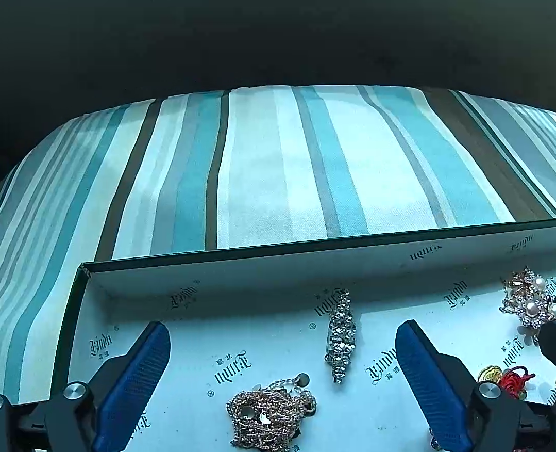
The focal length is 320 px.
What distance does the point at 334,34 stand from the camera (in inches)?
16.44

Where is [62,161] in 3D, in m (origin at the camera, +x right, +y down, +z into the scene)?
(-0.241, -0.075, 0.291)

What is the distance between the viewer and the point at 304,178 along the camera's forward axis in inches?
8.56

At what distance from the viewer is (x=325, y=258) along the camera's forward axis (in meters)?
0.15

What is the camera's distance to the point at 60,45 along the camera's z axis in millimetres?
410

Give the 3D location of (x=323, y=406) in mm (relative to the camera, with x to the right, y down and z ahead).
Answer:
(20, 81, 126)

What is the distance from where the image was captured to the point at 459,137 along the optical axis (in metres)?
0.26

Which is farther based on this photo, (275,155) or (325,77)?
(325,77)

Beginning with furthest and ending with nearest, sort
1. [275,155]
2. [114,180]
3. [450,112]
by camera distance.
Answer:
[450,112] → [114,180] → [275,155]

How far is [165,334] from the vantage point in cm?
10.6

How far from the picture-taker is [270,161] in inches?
9.17

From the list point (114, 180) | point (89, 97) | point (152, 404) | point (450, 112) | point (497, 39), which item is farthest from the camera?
point (89, 97)

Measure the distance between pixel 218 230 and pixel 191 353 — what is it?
0.08 m

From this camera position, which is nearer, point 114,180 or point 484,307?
point 484,307

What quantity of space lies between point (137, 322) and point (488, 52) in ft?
2.03

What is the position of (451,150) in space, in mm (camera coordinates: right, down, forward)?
(151, -68, 243)

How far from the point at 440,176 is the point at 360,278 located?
0.12 m

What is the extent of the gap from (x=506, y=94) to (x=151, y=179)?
60.5 centimetres

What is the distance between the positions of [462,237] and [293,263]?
0.289 ft

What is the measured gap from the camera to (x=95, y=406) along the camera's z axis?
0.06m

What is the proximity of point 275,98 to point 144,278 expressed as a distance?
8.84 inches

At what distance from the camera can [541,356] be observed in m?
0.12

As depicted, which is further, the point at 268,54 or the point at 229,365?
the point at 268,54
